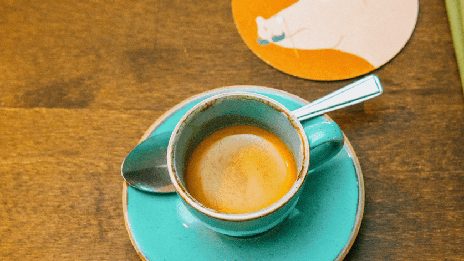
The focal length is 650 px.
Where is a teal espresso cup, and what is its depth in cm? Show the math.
Position in the image: (269, 119)
Edges: (167, 167), (343, 138)
Span in the image = √((343 − 167)² + (167 − 138)²) = 178 px
True span ≈ 7.9 cm
Depth = focal length × true span / span in the image = 650 × 7.9 / 178 = 28.8 cm
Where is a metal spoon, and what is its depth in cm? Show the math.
Position in the image: (155, 146)
Edges: (121, 174), (380, 83)
Span in the image = √((380 − 121)² + (174 − 83)²) = 275 px
True span ≈ 12.7 cm
Depth = focal length × true span / span in the image = 650 × 12.7 / 275 = 30.0 cm
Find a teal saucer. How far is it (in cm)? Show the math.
Position in the image: (259, 252)
Edges: (135, 247), (361, 218)
Span in the image = √((361 − 135)² + (247 − 218)²) = 228 px
True span ≈ 10.4 cm
Depth = focal length × true span / span in the image = 650 × 10.4 / 228 = 29.6 cm
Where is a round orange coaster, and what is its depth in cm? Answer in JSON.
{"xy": [325, 4], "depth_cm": 35.9}
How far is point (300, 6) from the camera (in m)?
0.359
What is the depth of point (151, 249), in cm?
29.2
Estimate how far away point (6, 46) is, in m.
0.346
